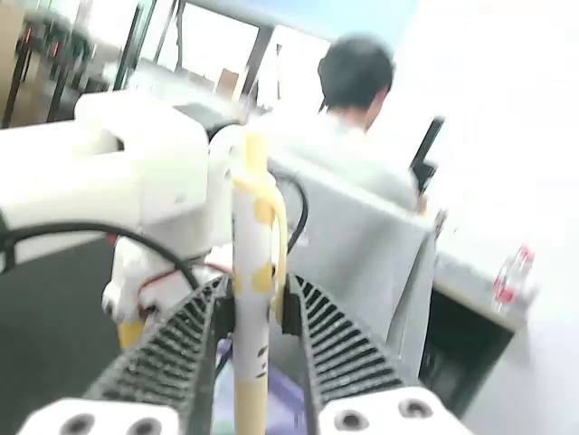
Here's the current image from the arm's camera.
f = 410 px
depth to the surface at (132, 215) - 14.1 cm
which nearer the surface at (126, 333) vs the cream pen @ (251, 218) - the cream pen @ (251, 218)
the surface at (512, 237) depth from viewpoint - 188.0 cm
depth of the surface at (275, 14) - 259.5 cm
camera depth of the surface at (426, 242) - 64.2 cm
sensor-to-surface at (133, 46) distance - 262.7 cm
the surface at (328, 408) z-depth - 7.5 cm
